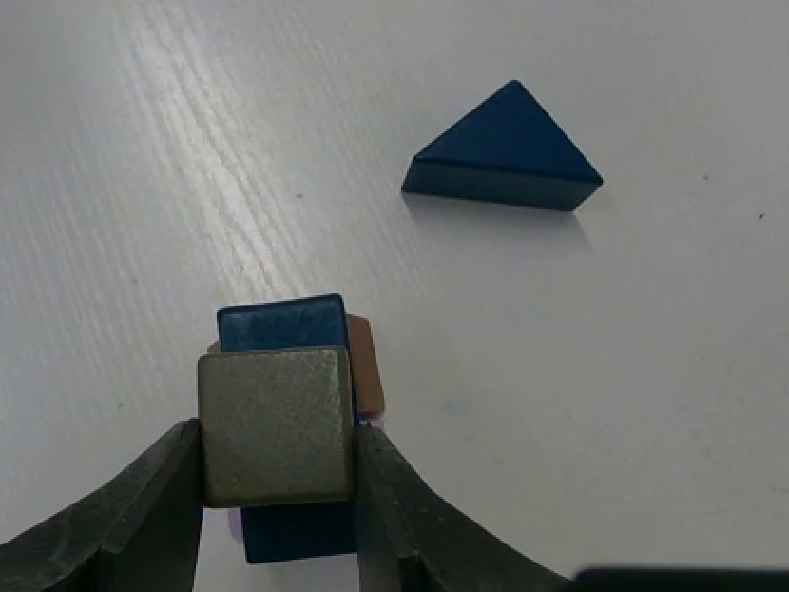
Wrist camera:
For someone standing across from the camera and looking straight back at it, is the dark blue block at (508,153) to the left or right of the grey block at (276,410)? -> left
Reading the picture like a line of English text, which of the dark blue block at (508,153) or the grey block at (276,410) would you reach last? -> the dark blue block
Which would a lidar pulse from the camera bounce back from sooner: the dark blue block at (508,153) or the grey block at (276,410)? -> the grey block
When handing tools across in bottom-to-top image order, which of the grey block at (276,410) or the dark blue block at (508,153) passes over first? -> the grey block
